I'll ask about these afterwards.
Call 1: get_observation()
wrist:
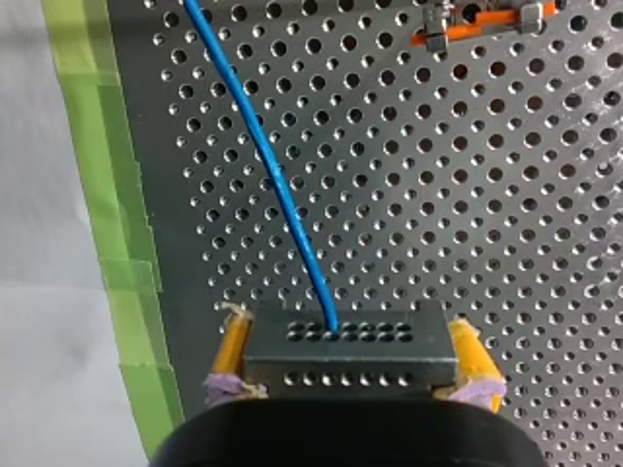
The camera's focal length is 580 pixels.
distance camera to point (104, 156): 38.7 cm
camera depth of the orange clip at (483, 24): 16.6 cm
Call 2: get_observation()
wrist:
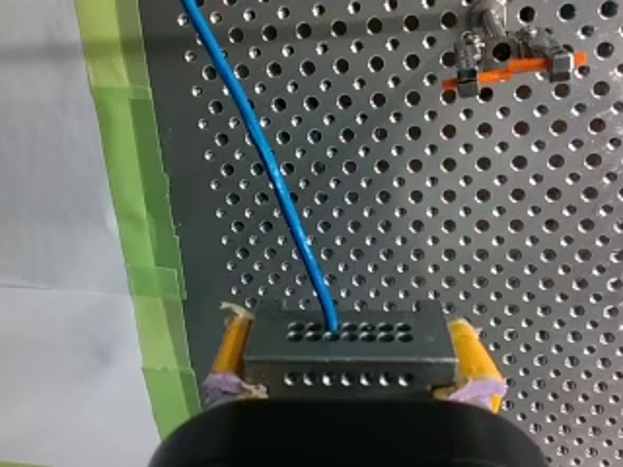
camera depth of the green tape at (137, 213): 41.0 cm
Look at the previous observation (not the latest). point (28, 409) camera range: 50.8 cm
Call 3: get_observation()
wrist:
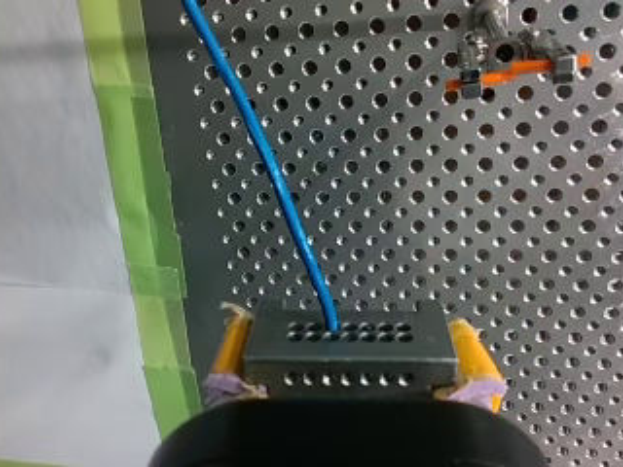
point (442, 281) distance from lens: 38.1 cm
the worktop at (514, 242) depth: 35.8 cm
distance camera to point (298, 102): 35.2 cm
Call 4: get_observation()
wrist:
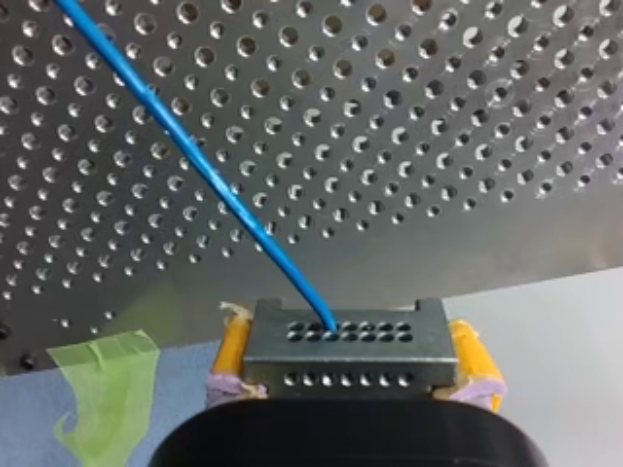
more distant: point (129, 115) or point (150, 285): Point (150, 285)
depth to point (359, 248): 33.7 cm
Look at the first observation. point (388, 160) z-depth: 35.1 cm
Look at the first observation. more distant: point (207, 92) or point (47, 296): Point (47, 296)
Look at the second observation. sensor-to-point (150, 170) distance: 39.4 cm
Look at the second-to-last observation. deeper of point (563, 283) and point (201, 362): Point (201, 362)
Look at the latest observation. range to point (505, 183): 30.9 cm
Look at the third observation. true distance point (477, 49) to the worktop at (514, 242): 18.5 cm
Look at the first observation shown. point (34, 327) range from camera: 46.8 cm
